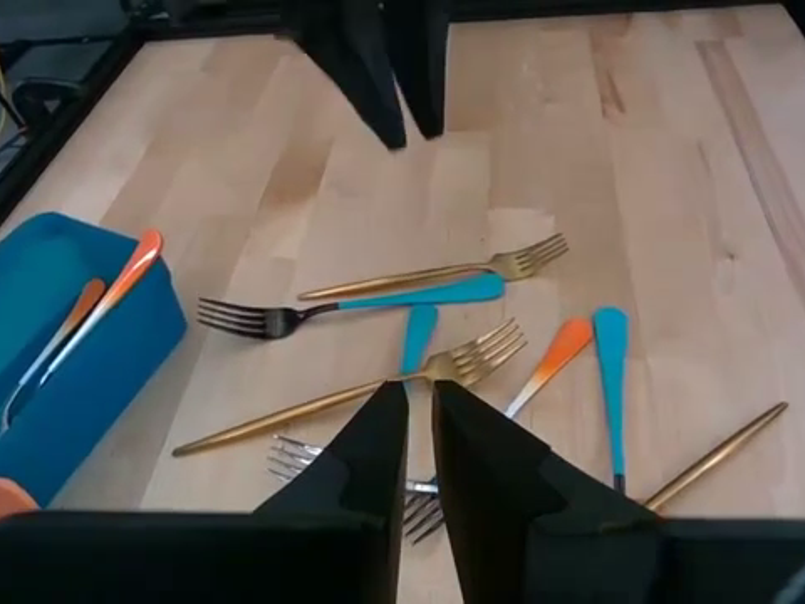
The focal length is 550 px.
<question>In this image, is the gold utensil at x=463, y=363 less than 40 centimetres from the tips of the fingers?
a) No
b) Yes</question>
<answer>b</answer>
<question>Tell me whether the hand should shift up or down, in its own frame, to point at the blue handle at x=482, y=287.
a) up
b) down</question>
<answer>b</answer>
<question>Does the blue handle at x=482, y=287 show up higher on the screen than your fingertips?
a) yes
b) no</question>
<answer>a</answer>
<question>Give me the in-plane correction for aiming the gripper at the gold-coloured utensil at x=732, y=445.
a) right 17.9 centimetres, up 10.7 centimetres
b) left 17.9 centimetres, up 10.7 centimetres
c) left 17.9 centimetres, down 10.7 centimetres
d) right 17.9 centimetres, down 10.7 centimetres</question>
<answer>d</answer>
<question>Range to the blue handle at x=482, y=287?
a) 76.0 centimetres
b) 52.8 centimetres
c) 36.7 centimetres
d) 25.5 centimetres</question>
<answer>c</answer>
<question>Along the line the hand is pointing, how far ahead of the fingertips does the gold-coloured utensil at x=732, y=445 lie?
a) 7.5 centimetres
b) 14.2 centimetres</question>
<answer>b</answer>
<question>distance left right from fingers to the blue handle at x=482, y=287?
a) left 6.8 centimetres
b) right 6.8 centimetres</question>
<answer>b</answer>
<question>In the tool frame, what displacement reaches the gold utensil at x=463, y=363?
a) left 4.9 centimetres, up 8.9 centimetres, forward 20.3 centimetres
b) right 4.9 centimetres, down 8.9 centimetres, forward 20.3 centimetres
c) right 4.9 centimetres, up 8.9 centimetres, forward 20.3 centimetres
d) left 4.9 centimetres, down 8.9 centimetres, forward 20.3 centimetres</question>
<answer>b</answer>
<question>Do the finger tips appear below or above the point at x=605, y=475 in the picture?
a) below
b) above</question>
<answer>b</answer>
